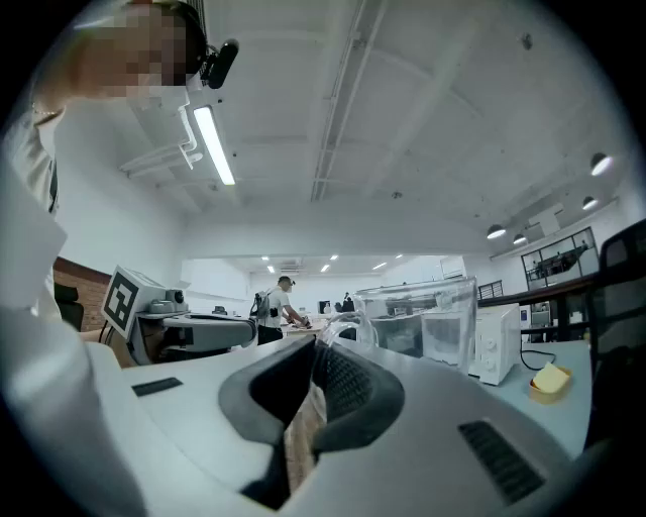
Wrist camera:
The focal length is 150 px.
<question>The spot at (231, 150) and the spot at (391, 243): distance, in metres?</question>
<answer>3.86 metres.</answer>
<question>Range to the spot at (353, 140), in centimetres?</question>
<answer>224 centimetres.</answer>
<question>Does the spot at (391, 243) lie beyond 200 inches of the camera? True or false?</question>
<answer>False.</answer>
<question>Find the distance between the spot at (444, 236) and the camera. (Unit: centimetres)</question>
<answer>394 centimetres.</answer>
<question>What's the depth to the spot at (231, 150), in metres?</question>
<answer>2.00 metres.</answer>
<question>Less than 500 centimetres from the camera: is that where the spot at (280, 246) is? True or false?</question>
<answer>True.</answer>
